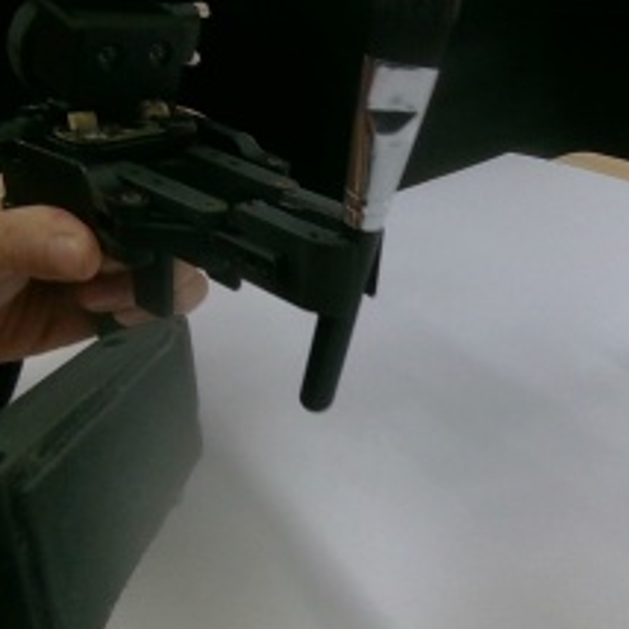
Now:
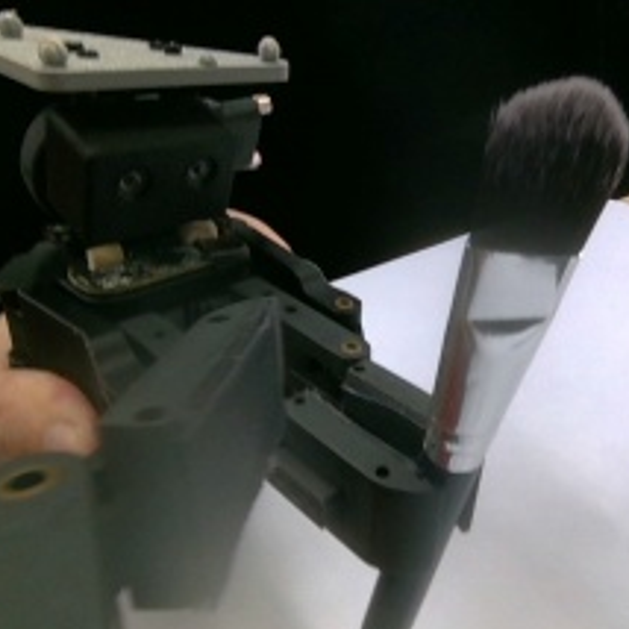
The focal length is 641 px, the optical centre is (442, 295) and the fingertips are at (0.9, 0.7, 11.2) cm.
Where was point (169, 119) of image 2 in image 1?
[135, 9]
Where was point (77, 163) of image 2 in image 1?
[66, 34]
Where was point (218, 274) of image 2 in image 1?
[173, 141]
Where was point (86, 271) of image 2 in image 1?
[69, 129]
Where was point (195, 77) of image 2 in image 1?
out of view
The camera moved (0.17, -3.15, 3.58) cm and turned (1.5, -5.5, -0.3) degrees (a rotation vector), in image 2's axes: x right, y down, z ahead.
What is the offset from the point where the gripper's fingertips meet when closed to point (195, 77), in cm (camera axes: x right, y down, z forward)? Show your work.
In image 1: out of view, so can't triangulate
Estimated depth ≈ 15.6 cm
Right of the camera = (x − centre x) × depth ÷ focal length = (195 − 442) × 15.6 ÷ 641 = -6.0 cm
Down from the camera = (y − centre y) × depth ÷ focal length = (77 − 295) × 15.6 ÷ 641 = -5.3 cm
From the fingertips = (right, down, depth) − fingertips = (-6.0, -5.3, 15.6) − (0.9, 0.7, 11.2) = (-6.9, -6.0, 4.4) cm
Between the fingers? no
